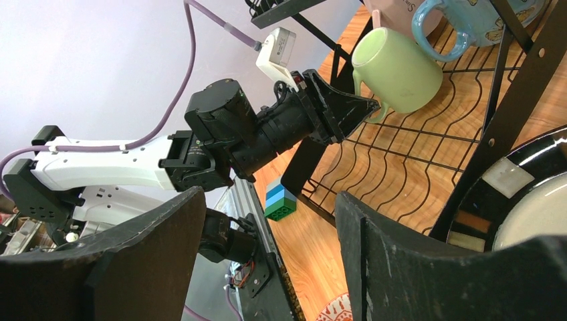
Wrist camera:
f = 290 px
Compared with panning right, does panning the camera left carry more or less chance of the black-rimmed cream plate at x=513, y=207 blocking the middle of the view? less
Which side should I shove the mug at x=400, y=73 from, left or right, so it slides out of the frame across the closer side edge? left
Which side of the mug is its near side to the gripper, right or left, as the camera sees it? left
